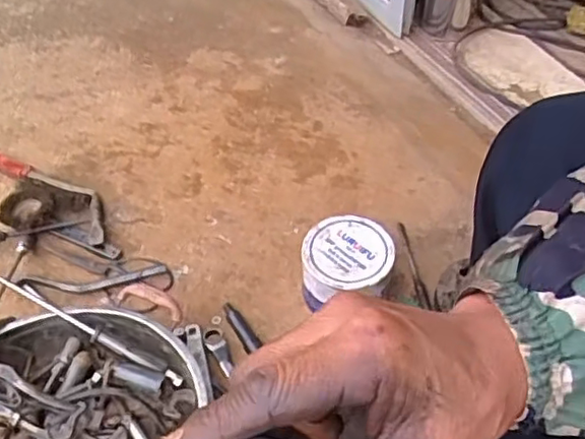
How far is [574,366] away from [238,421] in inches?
5.60

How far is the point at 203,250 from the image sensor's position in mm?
988

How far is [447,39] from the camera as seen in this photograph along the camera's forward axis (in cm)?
148.1

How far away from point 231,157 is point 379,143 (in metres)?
0.27

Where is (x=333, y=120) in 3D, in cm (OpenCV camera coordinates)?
(7.6, -18.4, 118.9)

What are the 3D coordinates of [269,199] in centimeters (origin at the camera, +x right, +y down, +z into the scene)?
(-3.7, -3.3, 106.1)

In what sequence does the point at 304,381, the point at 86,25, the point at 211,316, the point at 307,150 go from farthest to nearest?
the point at 86,25 > the point at 307,150 > the point at 211,316 > the point at 304,381

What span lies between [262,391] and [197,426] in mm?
27

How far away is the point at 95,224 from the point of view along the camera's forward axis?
3.289ft

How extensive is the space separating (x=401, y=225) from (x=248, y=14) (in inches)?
29.47

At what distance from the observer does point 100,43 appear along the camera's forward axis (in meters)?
1.39

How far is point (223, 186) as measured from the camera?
1.08 metres

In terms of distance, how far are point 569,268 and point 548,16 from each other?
4.911 ft

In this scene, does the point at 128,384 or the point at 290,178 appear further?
the point at 290,178

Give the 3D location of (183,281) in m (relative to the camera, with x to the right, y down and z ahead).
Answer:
(-0.161, 0.092, 0.956)

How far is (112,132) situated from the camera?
1.19m

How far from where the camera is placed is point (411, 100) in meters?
1.29

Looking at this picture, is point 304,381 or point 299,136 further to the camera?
point 299,136

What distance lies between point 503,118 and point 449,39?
29.6 centimetres

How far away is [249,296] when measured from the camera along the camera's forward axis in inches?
36.65

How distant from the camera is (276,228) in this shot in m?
1.02

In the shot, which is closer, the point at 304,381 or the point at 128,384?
the point at 304,381

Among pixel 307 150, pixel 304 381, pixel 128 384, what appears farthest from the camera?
pixel 307 150
